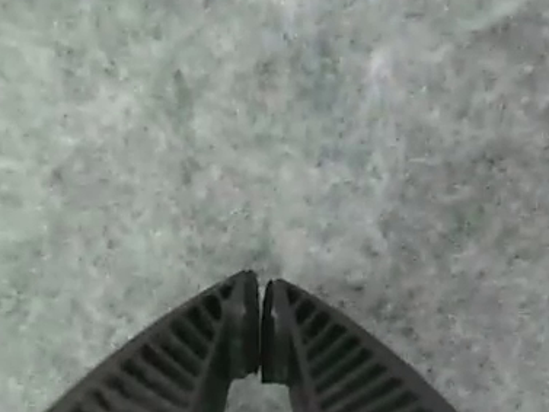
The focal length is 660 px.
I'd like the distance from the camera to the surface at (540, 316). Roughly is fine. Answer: 15 centimeters
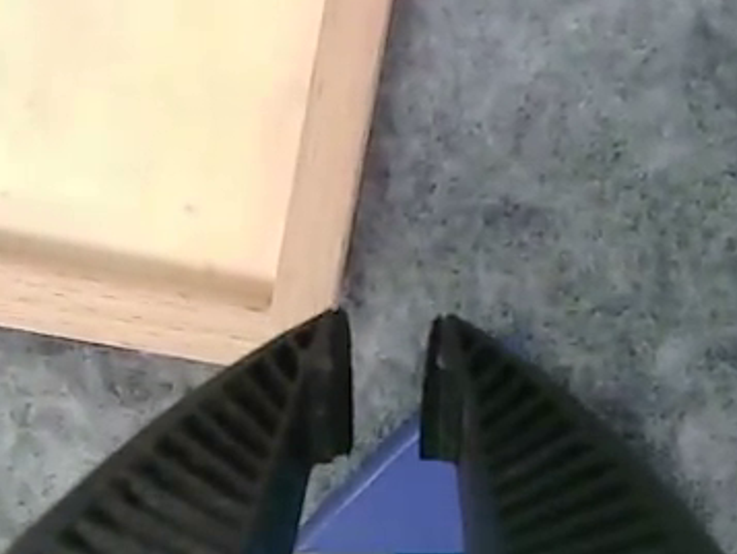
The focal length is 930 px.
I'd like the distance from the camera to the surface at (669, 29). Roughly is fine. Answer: 15 centimeters
